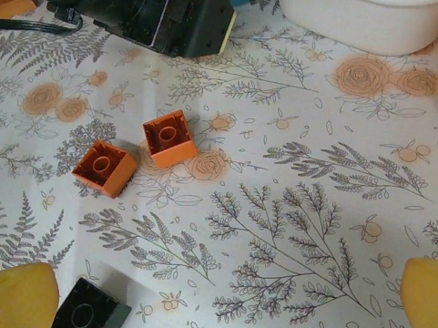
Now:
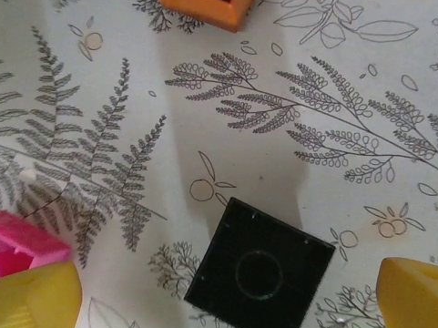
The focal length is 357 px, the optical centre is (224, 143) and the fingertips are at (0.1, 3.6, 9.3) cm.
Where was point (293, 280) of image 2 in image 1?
[96, 319]
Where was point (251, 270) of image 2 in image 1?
[80, 314]
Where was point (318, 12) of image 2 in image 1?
[158, 189]
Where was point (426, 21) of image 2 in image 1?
[207, 195]
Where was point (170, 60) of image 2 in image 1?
[84, 211]
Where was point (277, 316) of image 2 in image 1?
out of view
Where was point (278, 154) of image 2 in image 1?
[123, 262]
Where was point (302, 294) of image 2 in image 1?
[99, 326]
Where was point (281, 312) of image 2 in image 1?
out of view
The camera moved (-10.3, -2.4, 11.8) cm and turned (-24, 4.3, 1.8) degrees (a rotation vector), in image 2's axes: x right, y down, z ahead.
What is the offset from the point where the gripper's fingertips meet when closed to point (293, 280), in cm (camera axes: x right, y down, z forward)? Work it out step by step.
Match in image 1: (96, 319)
Lens distortion: small
With the camera's turn undone = (96, 319) rotated by (24, -4.3, -1.8) degrees = (83, 163)
Disparity in x = 83 − 293 = -210 px
Pixels from centre = 83 − 224 = -141 px
Depth = (focal length × move right − pixels from centre × move ahead) ÷ disparity = (357 × (-10.3) − (-141) × 11.8) ÷ (-210) = (-3677.1 − (-1663.8)) ÷ (-210) = -2013.3 ÷ (-210) = 9.6 cm
Right of the camera = (x − centre x) × depth ÷ focal length = (293 − 224) × 9.6 ÷ 357 = 1.9 cm
Down from the camera = (y − centre y) × depth ÷ focal length = (280 − 143) × 9.6 ÷ 357 = 3.7 cm
From the fingertips = (right, down, depth) − fingertips = (1.9, 3.7, 9.6) − (0.1, 3.6, 9.3) = (1.8, 0.1, 0.3) cm
Would the fingertips close on that exact spot? yes
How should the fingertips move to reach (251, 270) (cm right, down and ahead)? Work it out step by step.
Match in image 1: (80, 314)
Lens distortion: small
With the camera's turn undone = (80, 314) rotated by (24, -4.3, -1.8) degrees = (67, 160)
Disparity in x = 67 − 251 = -184 px
Pixels from centre = 67 − 224 = -157 px
Depth = (focal length × move right − pixels from centre × move ahead) ÷ disparity = (357 × (-10.3) − (-157) × 11.8) ÷ (-184) = (-3677.1 − (-1852.6)) ÷ (-184) = -1824.5 ÷ (-184) = 9.9 cm
Right of the camera = (x − centre x) × depth ÷ focal length = (251 − 224) × 9.9 ÷ 357 = 0.7 cm
Down from the camera = (y − centre y) × depth ÷ focal length = (270 − 143) × 9.9 ÷ 357 = 3.5 cm
From the fingertips = (right, down, depth) − fingertips = (0.7, 3.5, 9.9) − (0.1, 3.6, 9.3) = (0.6, -0.1, 0.6) cm
Would the fingertips close on that exact spot? maybe
